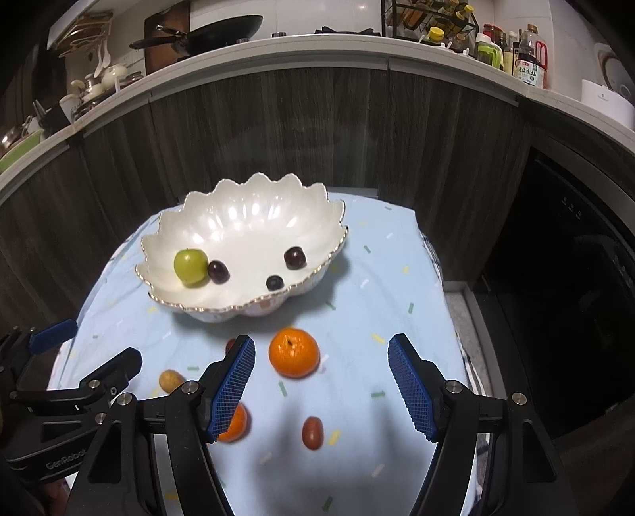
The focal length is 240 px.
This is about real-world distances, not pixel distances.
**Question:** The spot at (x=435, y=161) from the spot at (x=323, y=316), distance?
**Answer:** about 489 mm

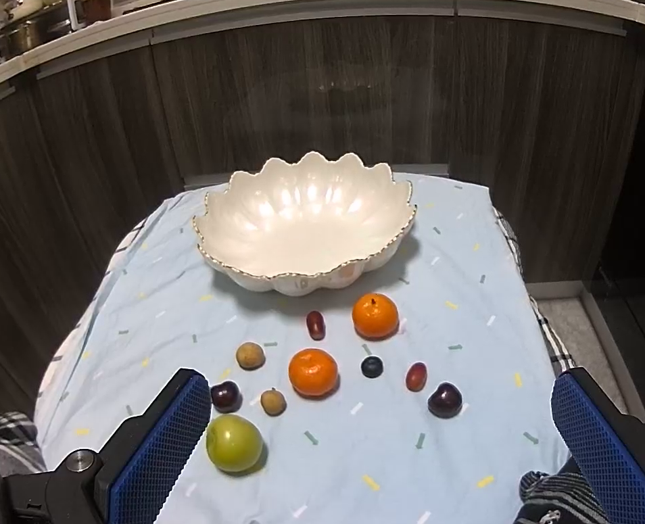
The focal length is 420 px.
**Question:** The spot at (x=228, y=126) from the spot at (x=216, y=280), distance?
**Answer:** about 411 mm

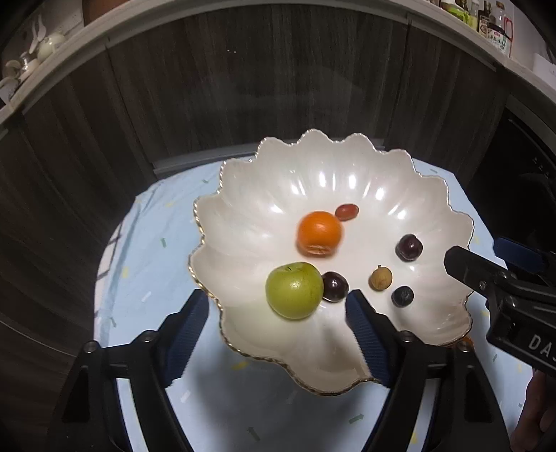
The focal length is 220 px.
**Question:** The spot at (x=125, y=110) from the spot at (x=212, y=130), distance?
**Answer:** about 205 mm

